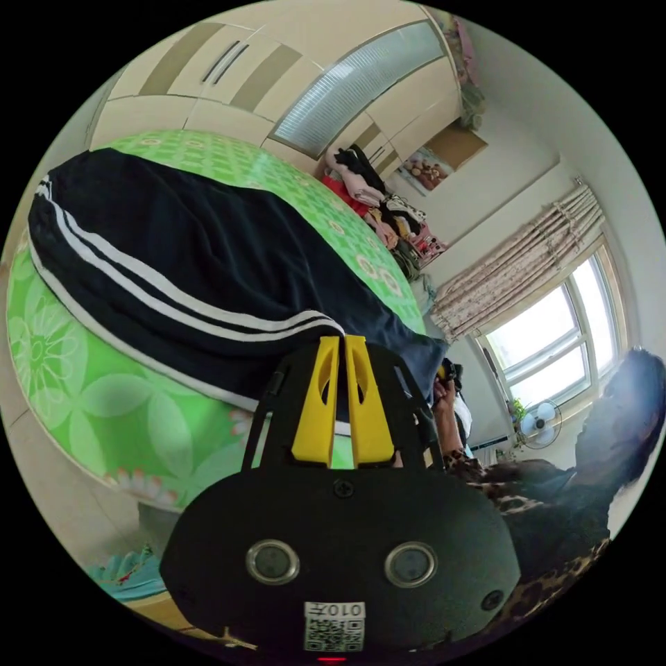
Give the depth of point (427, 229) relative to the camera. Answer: Maybe 2022 mm.
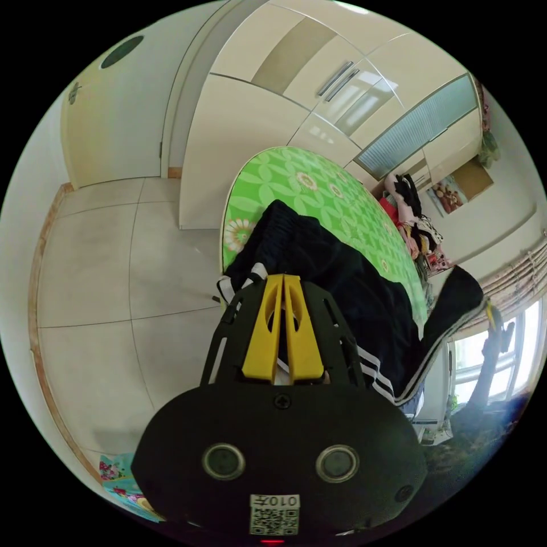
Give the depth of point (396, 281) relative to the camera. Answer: Maybe 561 mm.
